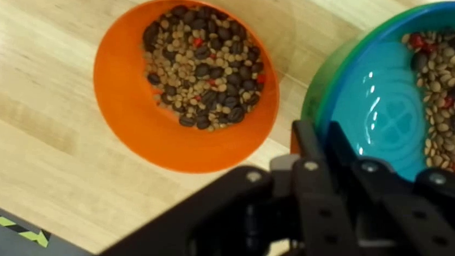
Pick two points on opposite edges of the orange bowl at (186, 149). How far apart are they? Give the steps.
Real size: about 12.1 cm
Edge pixels: (96, 55), (276, 115)
Size in the image = sqrt((276 - 96)^2 + (115 - 55)^2) = 190 px
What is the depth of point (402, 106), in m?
0.207
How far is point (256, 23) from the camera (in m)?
0.276
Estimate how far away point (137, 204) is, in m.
0.356
